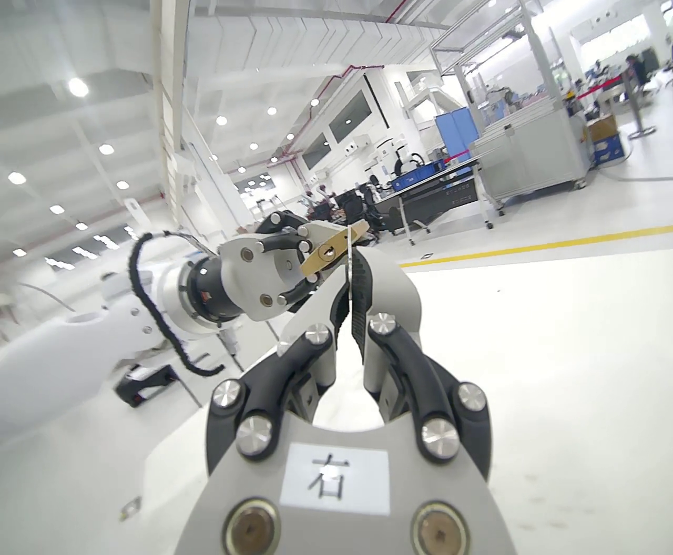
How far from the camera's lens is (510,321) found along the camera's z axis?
284 millimetres

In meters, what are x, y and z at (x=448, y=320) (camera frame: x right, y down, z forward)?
(0.164, 0.084, 0.348)

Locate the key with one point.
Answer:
(348, 248)

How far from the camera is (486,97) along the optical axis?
2387 millimetres

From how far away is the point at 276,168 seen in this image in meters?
6.08

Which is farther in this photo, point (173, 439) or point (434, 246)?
point (434, 246)

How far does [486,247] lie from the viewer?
6.725 ft

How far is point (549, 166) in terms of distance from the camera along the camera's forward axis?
2161 millimetres

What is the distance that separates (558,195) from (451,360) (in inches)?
111.12

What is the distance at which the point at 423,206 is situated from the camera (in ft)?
9.64

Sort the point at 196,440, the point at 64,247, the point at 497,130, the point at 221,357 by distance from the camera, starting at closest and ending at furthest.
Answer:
the point at 196,440, the point at 221,357, the point at 497,130, the point at 64,247

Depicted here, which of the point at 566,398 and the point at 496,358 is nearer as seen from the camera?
the point at 566,398

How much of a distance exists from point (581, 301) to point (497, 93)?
9.714 ft

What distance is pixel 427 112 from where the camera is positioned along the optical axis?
5775 mm

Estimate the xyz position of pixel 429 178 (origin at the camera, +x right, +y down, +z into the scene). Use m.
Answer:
(1.002, -0.834, 2.547)

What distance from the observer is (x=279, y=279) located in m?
0.19

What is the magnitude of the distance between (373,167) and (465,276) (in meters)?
4.28

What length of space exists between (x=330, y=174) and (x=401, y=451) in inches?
255.64
